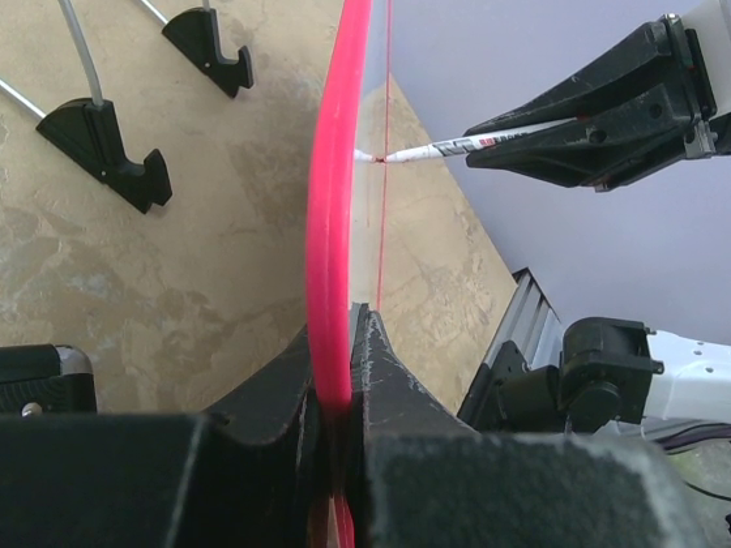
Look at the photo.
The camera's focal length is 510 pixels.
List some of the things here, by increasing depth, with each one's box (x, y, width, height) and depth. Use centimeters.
black metal stand: [37, 98, 135, 116], 26.9 cm
black metal stand: [162, 8, 91, 90], 37.9 cm

